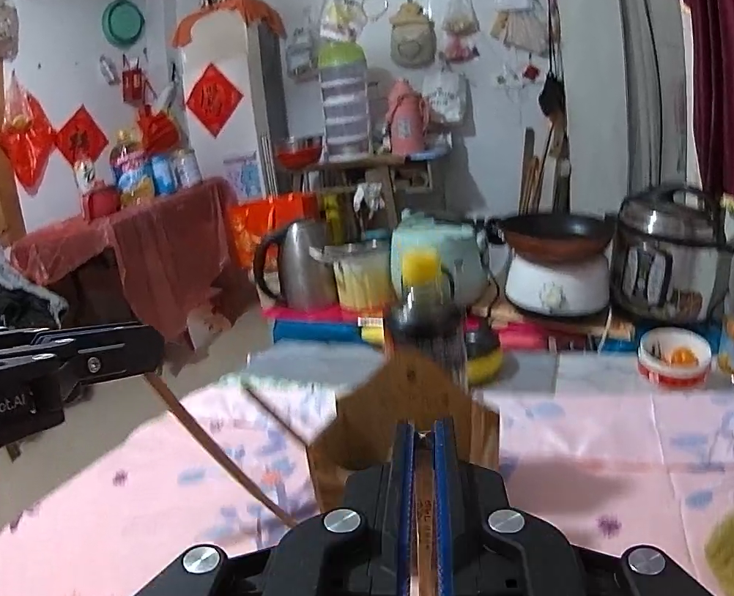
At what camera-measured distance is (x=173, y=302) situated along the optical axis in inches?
73.48

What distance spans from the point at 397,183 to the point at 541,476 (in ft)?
6.34

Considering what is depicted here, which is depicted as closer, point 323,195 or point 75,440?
point 75,440

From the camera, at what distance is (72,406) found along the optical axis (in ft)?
5.82

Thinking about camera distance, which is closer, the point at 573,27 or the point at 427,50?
the point at 573,27

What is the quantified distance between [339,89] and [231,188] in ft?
2.44

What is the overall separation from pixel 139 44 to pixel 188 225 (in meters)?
1.72

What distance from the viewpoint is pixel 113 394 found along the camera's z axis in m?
1.84

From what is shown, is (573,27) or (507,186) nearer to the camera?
(573,27)

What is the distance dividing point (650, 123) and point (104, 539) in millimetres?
2403

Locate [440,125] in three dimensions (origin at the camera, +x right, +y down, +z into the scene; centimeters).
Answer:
(36.2, -89.8, 219.7)

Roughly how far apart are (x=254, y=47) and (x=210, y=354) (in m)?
1.66

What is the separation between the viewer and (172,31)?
8.436ft

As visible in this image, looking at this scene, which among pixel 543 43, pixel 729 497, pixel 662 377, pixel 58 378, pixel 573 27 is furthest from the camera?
pixel 543 43

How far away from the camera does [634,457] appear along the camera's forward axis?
0.43 m

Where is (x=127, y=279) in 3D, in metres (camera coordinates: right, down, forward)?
(-0.953, -0.082, 1.609)

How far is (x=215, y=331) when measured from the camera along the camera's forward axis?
7.260 feet

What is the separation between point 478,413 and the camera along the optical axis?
338mm

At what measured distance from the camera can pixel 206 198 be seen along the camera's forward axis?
2.06 m

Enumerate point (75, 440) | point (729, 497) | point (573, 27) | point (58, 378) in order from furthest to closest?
1. point (573, 27)
2. point (75, 440)
3. point (729, 497)
4. point (58, 378)

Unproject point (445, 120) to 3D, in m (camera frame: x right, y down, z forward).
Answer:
(0.385, -0.921, 2.175)

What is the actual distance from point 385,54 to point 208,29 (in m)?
1.05

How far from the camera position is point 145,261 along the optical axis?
1693mm
